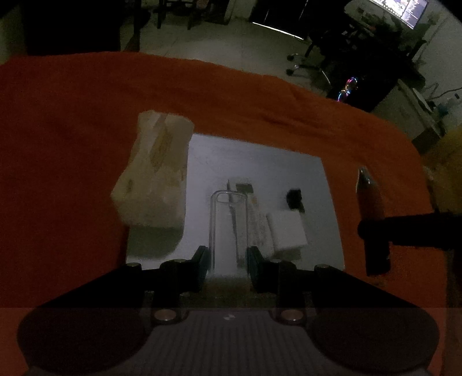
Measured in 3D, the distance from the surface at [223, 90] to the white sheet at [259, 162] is 10 inches.
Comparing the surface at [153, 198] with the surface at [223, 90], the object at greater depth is the surface at [223, 90].
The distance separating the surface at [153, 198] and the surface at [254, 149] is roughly 9 inches.
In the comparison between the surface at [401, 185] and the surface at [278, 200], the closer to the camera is the surface at [278, 200].
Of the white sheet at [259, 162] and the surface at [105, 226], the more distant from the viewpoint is the white sheet at [259, 162].
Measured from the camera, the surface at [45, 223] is 10 inches away.
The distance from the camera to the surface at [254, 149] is 15 inches.
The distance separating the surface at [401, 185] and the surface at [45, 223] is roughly 35 inches.
